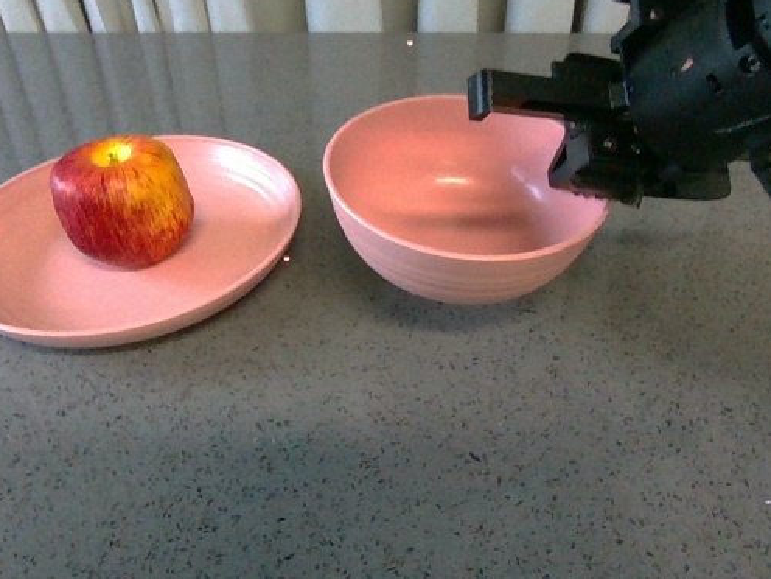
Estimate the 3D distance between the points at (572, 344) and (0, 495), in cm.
26.0
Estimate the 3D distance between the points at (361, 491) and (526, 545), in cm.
6.4
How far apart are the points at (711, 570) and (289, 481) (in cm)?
15.7
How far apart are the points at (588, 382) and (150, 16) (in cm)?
62.4
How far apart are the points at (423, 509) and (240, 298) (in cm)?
13.8
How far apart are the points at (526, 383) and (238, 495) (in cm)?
13.6
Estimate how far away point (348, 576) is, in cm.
21.5
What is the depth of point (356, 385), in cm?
28.5
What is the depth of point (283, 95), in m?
0.56
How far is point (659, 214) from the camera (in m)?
0.40
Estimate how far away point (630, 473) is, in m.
0.25
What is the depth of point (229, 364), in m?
0.29
